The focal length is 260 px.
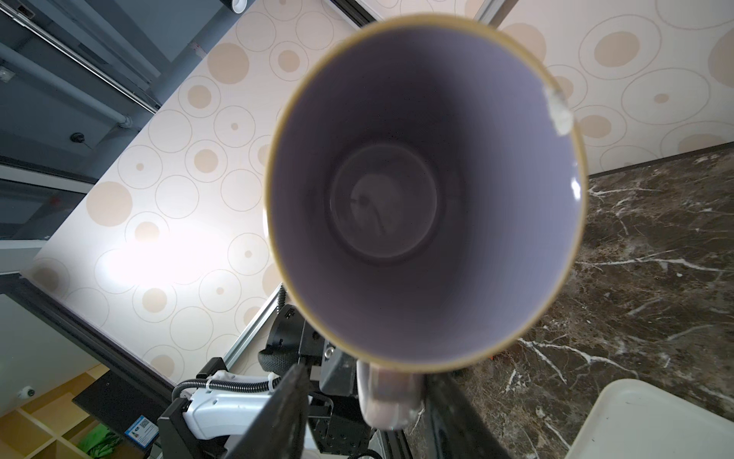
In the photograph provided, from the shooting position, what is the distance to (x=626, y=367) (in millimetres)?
328

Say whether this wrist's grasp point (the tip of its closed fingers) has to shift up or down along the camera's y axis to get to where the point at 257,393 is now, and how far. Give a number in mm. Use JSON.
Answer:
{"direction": "down", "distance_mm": 141}

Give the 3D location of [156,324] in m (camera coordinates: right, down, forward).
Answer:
(-0.528, 0.229, 0.643)

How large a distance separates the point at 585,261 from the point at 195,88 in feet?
3.147

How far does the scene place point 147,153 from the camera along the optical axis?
0.649 metres

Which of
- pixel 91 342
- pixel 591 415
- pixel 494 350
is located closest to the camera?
pixel 494 350

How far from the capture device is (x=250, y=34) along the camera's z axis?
693mm

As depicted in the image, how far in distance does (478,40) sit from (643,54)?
578mm

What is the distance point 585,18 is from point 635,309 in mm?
433

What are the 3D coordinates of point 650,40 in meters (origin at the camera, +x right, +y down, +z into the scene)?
(0.432, -0.267, 0.391)

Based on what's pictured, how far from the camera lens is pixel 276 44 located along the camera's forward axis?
0.702 meters

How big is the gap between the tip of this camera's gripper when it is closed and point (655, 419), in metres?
0.391

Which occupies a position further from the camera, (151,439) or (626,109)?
(151,439)

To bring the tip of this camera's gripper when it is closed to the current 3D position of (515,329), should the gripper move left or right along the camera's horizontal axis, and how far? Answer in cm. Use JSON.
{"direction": "right", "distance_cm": 4.0}

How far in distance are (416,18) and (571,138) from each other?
0.047 m

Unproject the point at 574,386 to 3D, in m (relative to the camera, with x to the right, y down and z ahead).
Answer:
(0.294, 0.212, 0.363)

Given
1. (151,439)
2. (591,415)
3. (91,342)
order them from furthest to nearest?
1. (151,439)
2. (91,342)
3. (591,415)

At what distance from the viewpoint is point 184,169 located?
2.168 feet

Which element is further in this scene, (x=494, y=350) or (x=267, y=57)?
(x=267, y=57)

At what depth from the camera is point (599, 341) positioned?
0.373m

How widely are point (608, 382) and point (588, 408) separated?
0.041 meters

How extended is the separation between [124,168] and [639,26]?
1.058 metres

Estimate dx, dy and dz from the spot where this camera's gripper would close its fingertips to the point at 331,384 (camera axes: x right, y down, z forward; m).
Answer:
(-0.022, 0.045, 0.072)

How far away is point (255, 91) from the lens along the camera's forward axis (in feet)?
2.266

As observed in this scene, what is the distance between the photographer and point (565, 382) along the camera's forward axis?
14.82 inches

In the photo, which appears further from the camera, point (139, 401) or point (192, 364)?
point (139, 401)

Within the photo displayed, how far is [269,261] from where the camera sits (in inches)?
27.00
